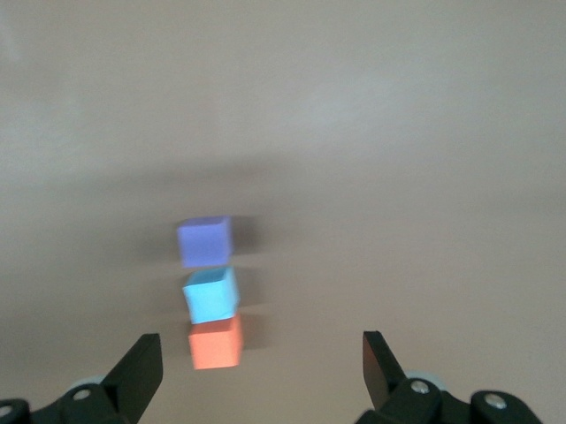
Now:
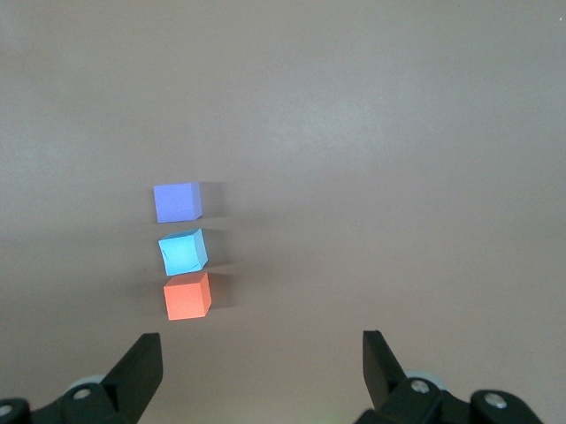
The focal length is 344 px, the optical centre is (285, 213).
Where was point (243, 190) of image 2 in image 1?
[278, 225]
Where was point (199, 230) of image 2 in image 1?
[228, 271]
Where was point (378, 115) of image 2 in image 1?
[436, 141]
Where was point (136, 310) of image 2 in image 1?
hidden
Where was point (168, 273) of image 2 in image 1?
[195, 321]
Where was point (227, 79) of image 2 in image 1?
[261, 98]
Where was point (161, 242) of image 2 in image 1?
[187, 288]
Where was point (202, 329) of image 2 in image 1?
[230, 370]
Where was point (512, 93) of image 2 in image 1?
out of view
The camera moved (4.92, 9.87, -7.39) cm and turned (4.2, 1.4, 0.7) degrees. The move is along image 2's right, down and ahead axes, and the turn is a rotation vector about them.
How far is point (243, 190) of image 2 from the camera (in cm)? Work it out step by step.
Same point in image 1: (278, 225)
Lens distortion: small
Corrected for the turn = (278, 225) rotated by (-4.2, -1.4, -0.7) degrees = (270, 251)
Shift in y = 251 - 190 = 61 px
Pixels from centre = 251 - 213 = 38 px
Depth = (focal length * move down - pixels from centre * move ahead) / shift = (344 * 9.87 - 38 * (-7.39)) / 61 = (3395.28 - (-280.82)) / 61 = 3676.1 / 61 = 60.3 cm
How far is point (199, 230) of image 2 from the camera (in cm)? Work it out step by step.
Same point in image 1: (228, 271)
Lens distortion: small
Corrected for the turn = (228, 271) rotated by (-4.2, -1.4, -0.7) degrees = (219, 298)
Shift in y = 298 - 230 = 68 px
Pixels from centre = 298 - 213 = 85 px
Depth = (focal length * move down - pixels from centre * move ahead) / shift = (344 * 9.87 - 85 * (-7.39)) / 68 = (3395.28 - (-628.15)) / 68 = 4023.43 / 68 = 59.2 cm
